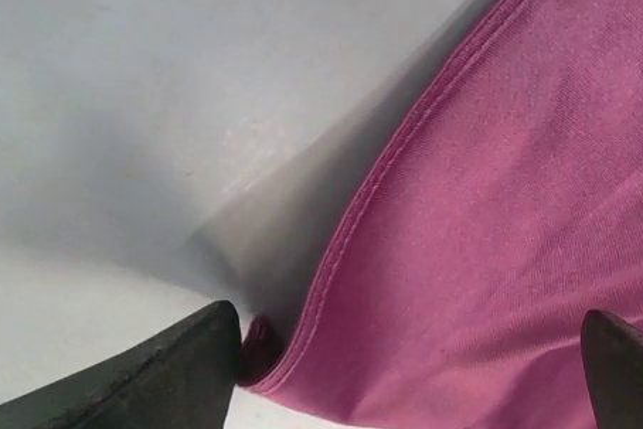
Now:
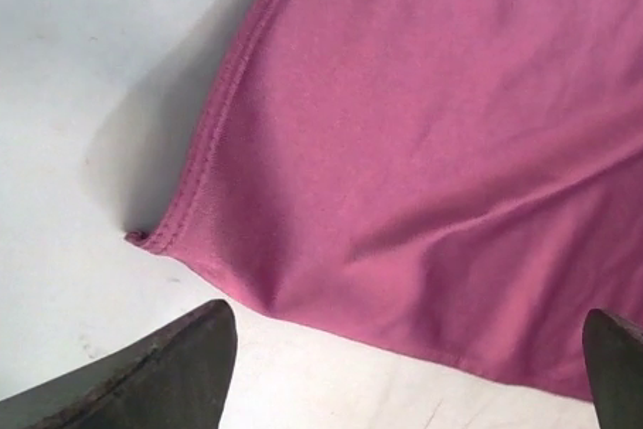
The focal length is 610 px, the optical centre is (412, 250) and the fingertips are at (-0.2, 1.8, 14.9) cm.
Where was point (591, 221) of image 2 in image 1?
out of view
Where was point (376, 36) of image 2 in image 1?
[516, 159]
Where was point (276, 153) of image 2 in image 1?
[385, 278]
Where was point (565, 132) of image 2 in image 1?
out of view
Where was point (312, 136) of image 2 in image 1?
[424, 259]
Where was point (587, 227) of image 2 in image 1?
out of view
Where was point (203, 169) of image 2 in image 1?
[317, 305]
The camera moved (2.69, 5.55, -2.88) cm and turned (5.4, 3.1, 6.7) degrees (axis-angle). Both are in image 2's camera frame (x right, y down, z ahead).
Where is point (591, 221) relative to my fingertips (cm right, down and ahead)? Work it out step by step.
Match in image 1: out of view, so can't triangulate
Estimated depth ≈ 28.9 cm
Right of the camera = (x - centre x) * depth / focal length = (591 - 412) * 28.9 / 610 = 8.5 cm
Down from the camera = (y - centre y) * depth / focal length = (221 - 250) * 28.9 / 610 = -1.4 cm
From the fingertips = (right, down, depth) - fingertips = (8.5, -1.4, 28.9) - (-0.2, 1.8, 14.9) = (8.7, -3.2, 14.0) cm
Between the fingers? no
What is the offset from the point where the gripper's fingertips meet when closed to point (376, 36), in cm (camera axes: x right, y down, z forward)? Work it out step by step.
Match in image 1: (516, 159)
Lens distortion: small
Corrected for the turn = (516, 159) rotated by (-5.4, -3.1, -6.7) degrees = (474, 208)
Disparity in y = 208 - 36 = 172 px
Pixels from centre = 208 - 250 = -42 px
Depth = (focal length * move down - pixels from centre * move ahead) / disparity = (610 * 5.55 - (-42) * (-2.88)) / 172 = (3385.5 - 120.96) / 172 = 3264.54 / 172 = 19.0 cm
Right of the camera = (x - centre x) * depth / focal length = (376 - 412) * 19.0 / 610 = -1.1 cm
Down from the camera = (y - centre y) * depth / focal length = (36 - 250) * 19.0 / 610 = -6.7 cm
From the fingertips = (right, down, depth) - fingertips = (-1.1, -6.7, 19.0) - (-0.2, 1.8, 14.9) = (-0.9, -8.5, 4.1) cm
Between the fingers? no
